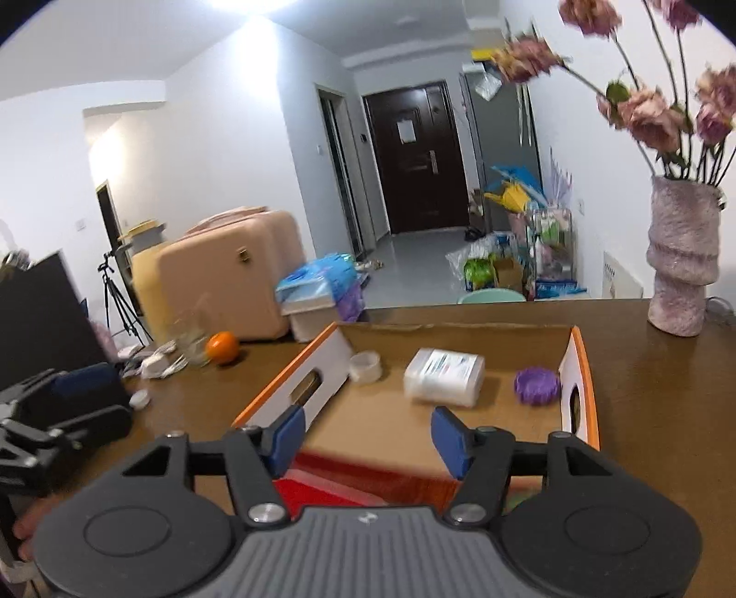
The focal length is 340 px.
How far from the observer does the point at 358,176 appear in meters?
3.957

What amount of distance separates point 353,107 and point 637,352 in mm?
4612

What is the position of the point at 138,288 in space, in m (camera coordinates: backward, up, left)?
(-0.676, 0.104, 0.551)

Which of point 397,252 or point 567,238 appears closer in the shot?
point 567,238

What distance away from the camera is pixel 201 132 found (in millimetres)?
2574

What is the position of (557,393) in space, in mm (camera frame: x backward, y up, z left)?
(-349, -71, -217)

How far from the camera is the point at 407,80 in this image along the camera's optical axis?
12.121ft

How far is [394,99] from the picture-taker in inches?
153.38

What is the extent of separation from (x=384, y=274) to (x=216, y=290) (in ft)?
9.694

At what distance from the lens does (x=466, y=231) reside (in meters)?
4.290

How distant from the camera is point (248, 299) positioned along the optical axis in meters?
0.601

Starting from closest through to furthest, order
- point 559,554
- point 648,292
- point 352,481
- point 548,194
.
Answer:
point 559,554 → point 352,481 → point 648,292 → point 548,194

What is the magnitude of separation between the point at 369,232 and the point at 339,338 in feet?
12.905

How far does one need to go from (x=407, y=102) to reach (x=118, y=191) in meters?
3.977

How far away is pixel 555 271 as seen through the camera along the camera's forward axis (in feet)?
6.027

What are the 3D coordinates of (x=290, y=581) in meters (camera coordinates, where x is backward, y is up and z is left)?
(-0.040, -0.037, 0.012)

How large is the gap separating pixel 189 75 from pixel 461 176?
11.837 feet

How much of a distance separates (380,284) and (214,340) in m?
2.727

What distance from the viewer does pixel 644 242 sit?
82.3cm

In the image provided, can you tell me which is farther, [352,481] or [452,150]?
[452,150]

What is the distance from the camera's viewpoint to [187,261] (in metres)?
0.598

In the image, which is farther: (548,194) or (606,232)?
(548,194)

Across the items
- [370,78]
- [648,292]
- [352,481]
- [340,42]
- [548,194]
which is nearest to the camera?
[352,481]
